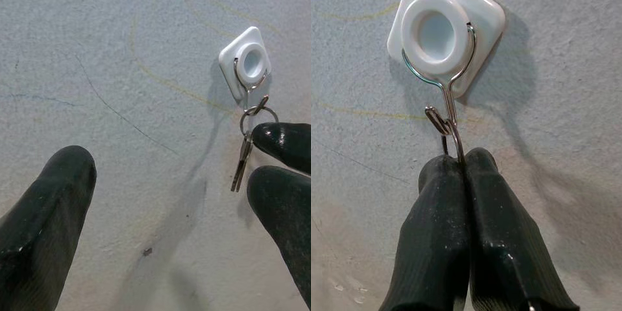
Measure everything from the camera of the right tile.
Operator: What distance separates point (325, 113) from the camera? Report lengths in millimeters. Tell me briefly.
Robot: The estimated depth of point (325, 113) from the camera is 162 mm.
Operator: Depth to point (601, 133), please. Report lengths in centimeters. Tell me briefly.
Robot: Point (601, 133) sits 11.2 cm from the camera.
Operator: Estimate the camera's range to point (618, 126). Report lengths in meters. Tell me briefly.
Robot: Point (618, 126) appears at a camera distance of 0.108 m.
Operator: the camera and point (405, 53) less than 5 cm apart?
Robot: nope
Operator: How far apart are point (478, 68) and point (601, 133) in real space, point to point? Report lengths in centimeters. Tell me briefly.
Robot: Straight-line distance, point (478, 68) to point (601, 133): 5.7 cm.
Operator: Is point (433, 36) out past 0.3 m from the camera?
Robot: nope
